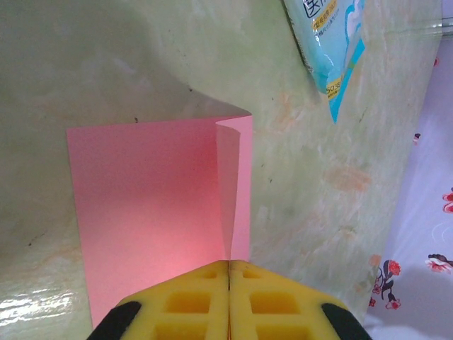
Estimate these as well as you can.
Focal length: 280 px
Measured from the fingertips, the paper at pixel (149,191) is 4.5 centimeters away.
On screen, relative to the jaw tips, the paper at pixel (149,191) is higher.
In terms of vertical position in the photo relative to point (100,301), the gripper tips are further up.
